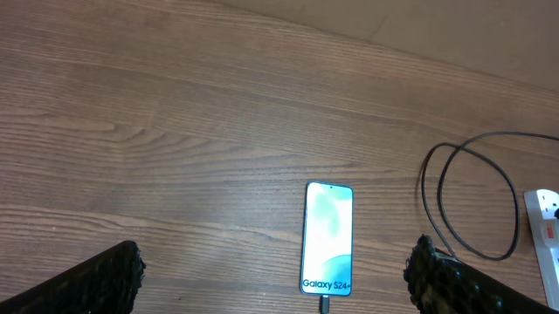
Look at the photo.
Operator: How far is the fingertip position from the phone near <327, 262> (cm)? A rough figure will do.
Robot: roughly 34 centimeters
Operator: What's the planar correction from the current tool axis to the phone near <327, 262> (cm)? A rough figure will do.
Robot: right: 7 centimeters, down: 24 centimeters
